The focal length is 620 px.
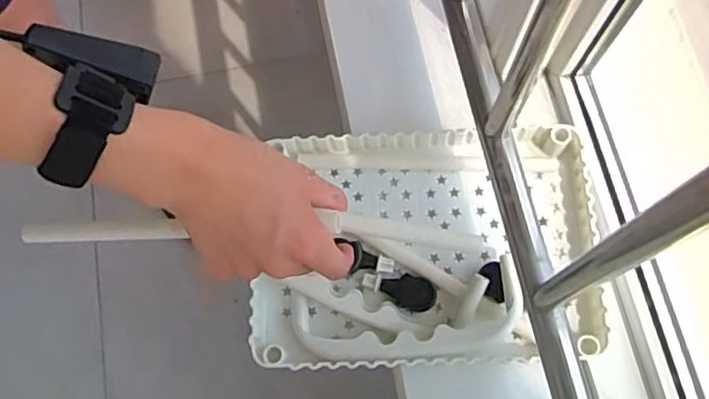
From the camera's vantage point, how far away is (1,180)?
40.46 inches

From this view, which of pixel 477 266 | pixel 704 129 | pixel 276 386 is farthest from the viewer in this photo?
pixel 276 386

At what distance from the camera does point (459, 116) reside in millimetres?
579

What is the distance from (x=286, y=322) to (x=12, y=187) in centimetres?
72.6

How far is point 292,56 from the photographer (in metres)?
1.115

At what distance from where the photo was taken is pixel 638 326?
499 millimetres

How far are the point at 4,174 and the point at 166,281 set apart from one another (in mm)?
335

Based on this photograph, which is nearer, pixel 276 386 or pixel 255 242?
pixel 255 242

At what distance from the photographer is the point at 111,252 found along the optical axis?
99.5cm

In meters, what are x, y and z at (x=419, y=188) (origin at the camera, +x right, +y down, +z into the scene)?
(0.059, -0.010, 0.560)

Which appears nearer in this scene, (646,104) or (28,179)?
(646,104)

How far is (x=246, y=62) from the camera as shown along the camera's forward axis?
1117 millimetres

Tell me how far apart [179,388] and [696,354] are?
73.4 cm

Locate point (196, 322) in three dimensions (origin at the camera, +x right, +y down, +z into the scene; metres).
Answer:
(-0.251, 0.196, 0.978)

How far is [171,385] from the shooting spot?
95.3 cm

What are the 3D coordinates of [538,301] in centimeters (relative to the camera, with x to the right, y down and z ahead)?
(12.3, 6.9, 41.3)

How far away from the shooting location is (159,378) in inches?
37.53

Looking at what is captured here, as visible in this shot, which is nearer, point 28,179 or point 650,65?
point 650,65

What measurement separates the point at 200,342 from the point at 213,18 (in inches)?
23.37

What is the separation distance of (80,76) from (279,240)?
0.445ft

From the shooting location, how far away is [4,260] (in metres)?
0.997

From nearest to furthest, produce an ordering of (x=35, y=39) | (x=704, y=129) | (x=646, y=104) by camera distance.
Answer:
(x=35, y=39) < (x=704, y=129) < (x=646, y=104)

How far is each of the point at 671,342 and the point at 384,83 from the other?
332 mm
